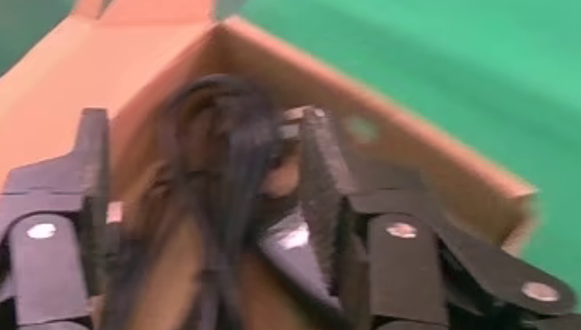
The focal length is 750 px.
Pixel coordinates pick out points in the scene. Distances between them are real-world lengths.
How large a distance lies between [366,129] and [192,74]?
9.7cm

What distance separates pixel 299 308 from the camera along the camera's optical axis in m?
0.366

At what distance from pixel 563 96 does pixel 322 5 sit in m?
0.141

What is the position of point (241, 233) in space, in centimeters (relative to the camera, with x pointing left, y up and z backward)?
(2.6, -3.4, -37.7)

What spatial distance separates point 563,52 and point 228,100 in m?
0.180

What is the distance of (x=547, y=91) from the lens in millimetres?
411

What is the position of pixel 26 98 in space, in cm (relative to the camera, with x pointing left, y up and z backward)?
(18.4, 4.6, -49.5)

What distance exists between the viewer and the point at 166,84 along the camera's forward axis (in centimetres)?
38.8

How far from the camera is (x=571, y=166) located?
38.9 cm

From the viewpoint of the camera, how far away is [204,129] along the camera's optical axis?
0.401 m

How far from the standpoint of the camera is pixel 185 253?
1.259 ft

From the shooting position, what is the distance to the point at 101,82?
409 mm

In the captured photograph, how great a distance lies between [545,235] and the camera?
1.222ft

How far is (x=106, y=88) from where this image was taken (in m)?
0.399

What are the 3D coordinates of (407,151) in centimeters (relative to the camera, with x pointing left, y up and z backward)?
(-5.3, 0.7, -36.6)
